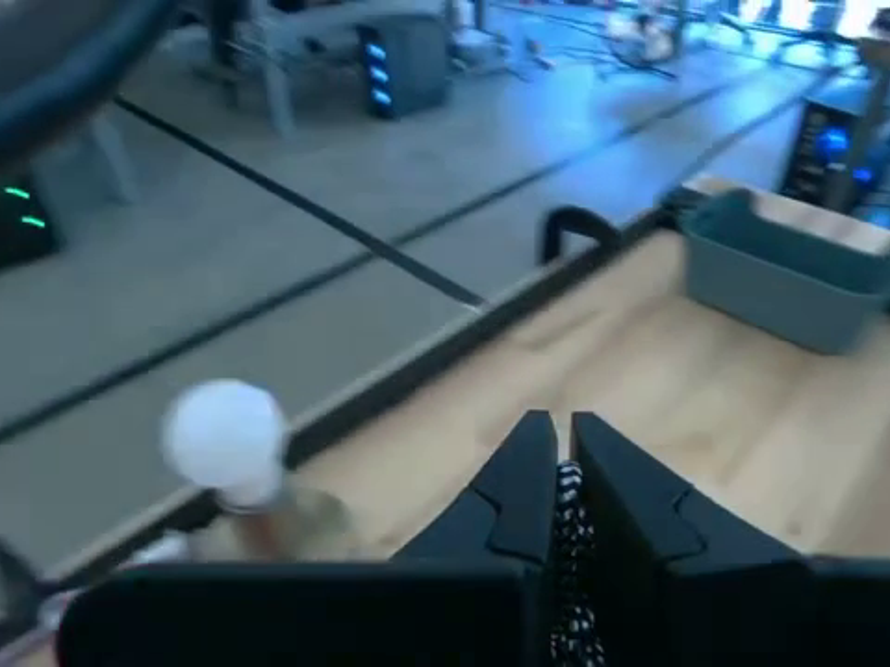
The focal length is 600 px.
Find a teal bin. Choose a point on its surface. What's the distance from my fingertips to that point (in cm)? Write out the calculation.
Where the fingertips would meet: at (564, 444), depth ≈ 11.0 cm
Teal bin: at (794, 284), depth ≈ 56.3 cm
Forward = object depth - fingertip depth = 56.3 - 11.0 = 45.3 cm
Right of the fingertips ≈ 25.9 cm
Down from the fingertips ≈ -7.1 cm
Distance = sqrt(forward^2 + right^2 + down^2) = sqrt(45.3^2 + 25.9^2 + (-7.1)^2) = 52.7 cm
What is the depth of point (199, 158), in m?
3.286
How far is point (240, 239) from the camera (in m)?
2.577
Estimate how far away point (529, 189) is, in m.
2.988
